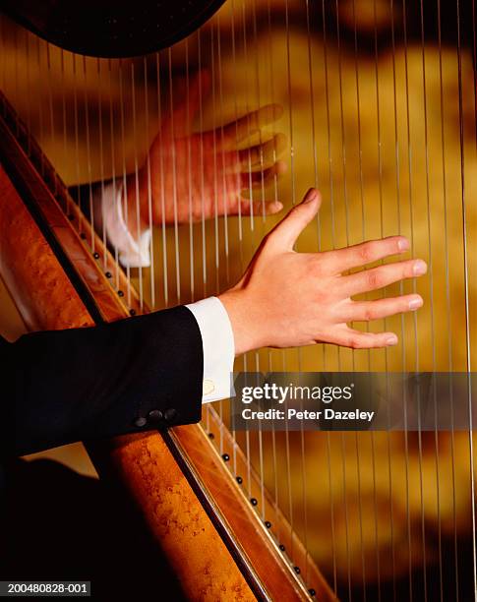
Query: What distance separates the white shirt cuff seen at 215,348 from the camera?
Result: 36.8 inches
